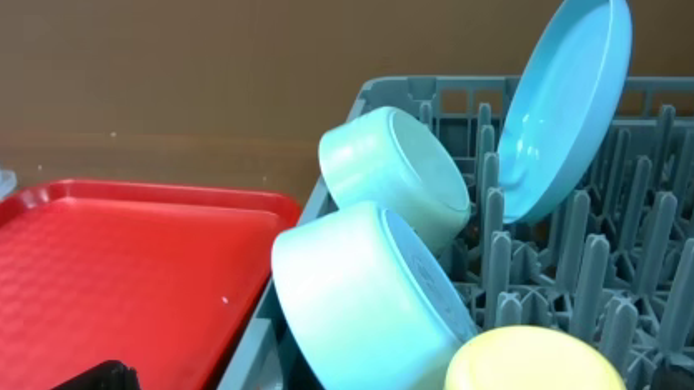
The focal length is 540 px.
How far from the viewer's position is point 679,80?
1.568 feet

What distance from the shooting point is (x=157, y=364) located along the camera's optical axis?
35.5 cm

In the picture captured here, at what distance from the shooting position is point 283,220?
1.628 ft

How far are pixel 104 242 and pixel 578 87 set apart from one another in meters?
0.411

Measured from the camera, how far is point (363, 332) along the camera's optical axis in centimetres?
20.8

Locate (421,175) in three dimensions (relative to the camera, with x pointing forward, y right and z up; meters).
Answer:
(0.331, 0.047, 0.012)

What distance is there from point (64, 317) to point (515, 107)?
39.4cm

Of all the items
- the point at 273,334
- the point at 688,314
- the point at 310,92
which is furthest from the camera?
the point at 310,92

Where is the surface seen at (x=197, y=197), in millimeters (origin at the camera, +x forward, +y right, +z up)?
(529, -142, -2)

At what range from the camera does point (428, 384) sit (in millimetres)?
205

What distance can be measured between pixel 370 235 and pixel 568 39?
0.293 m

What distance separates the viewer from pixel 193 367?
351mm

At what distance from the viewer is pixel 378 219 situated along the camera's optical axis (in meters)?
0.239

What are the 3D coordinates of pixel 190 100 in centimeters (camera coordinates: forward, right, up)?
(67.4, -18.9, 11.5)

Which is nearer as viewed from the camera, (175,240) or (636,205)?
(636,205)

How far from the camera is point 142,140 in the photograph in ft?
2.267

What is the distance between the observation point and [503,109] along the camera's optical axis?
1.700 ft

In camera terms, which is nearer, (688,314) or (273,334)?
(273,334)

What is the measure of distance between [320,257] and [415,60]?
40.5cm

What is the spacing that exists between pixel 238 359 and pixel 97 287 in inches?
10.12

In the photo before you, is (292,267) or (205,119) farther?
(205,119)

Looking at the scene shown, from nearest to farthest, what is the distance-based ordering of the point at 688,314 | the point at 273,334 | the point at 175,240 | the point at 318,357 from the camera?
the point at 318,357 < the point at 273,334 < the point at 688,314 < the point at 175,240

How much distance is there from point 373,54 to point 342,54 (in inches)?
1.41
